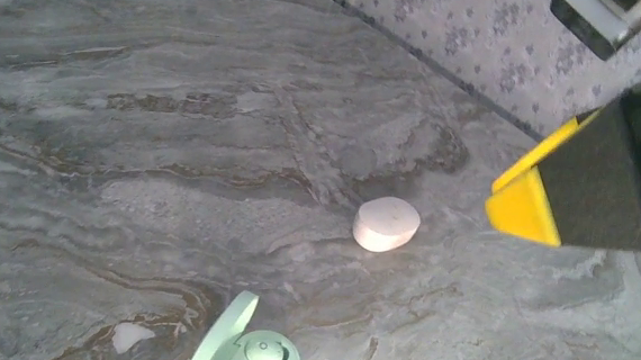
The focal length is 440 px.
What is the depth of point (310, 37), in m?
0.62
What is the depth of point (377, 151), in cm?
47.2
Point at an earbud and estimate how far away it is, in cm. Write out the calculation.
Pixel: (262, 353)
Edges: (245, 353), (283, 353)
Apparent size = 283 − 245 = 38 px
Physical size ≈ 2.1 cm
Distance from the camera = focal length × physical size / apparent size = 440 × 2.1 / 38 = 24.3 cm
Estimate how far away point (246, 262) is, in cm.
31.4
